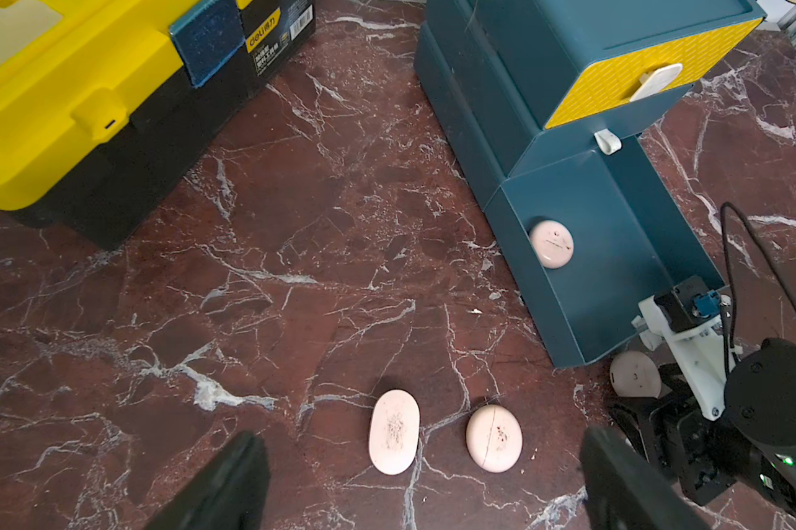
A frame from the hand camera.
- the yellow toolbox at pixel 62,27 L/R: Left.
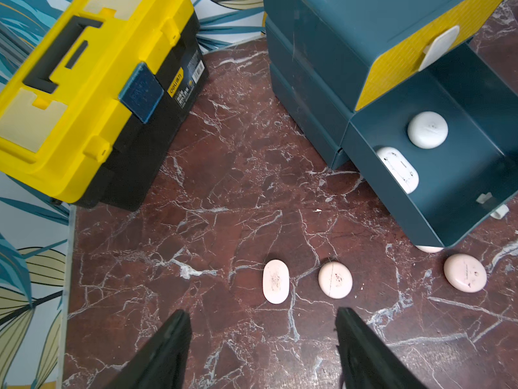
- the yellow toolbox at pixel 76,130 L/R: Left.
